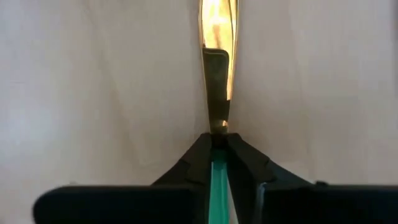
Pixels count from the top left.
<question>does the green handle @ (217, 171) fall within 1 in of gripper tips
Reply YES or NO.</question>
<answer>YES</answer>
